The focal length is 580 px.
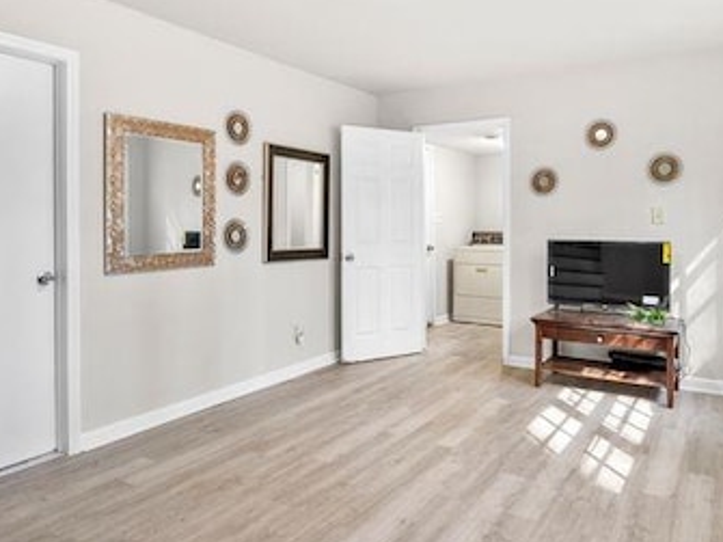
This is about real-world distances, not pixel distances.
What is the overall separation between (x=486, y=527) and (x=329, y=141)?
11.2 feet

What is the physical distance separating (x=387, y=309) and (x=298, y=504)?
2.65 m

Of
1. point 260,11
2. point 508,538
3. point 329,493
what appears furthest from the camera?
point 260,11

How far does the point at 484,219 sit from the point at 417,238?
277 cm

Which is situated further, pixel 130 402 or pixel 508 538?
pixel 130 402

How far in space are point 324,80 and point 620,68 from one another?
2384mm

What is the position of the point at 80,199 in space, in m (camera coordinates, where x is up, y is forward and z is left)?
(0.40, 3.20, 1.48)

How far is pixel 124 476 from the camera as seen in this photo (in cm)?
302

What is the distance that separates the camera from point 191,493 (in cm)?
281

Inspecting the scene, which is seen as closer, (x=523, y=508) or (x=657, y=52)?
(x=523, y=508)

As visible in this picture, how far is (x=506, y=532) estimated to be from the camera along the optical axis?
2.38 m

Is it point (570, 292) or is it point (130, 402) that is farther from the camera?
point (570, 292)

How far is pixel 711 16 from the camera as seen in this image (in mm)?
3139

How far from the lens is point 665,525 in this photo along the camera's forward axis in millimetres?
2369

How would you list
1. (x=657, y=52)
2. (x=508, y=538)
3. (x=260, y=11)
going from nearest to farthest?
(x=508, y=538) → (x=260, y=11) → (x=657, y=52)

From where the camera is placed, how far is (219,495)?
110 inches

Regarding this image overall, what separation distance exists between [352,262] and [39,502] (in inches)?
110

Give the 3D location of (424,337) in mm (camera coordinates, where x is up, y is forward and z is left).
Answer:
(-586, 5415, -597)

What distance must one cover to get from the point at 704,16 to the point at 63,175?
3.71m

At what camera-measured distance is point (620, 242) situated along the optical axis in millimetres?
4141

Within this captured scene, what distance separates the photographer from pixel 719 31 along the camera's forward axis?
3392 millimetres

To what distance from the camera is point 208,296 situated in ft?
13.0

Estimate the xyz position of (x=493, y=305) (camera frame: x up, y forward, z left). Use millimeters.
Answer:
(-371, 6715, -1546)
